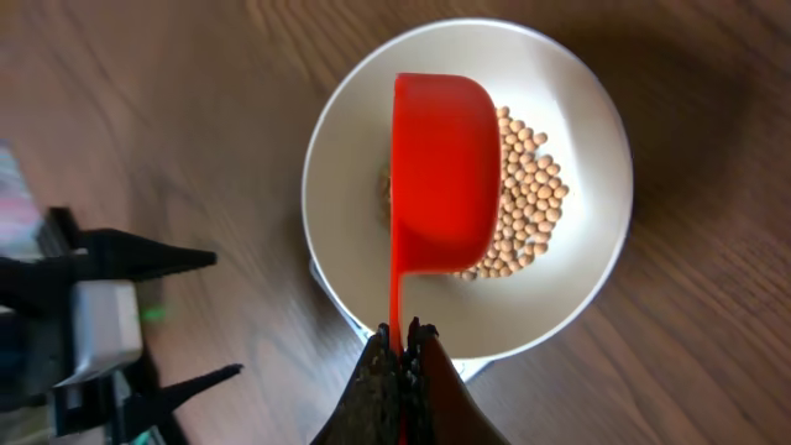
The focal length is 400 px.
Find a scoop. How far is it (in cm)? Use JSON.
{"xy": [446, 135], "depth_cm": 9.4}
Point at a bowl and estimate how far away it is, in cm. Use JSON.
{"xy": [496, 315], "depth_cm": 21.8}
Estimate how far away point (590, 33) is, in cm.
25.8
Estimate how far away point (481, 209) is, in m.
0.095
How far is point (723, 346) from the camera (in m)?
0.227
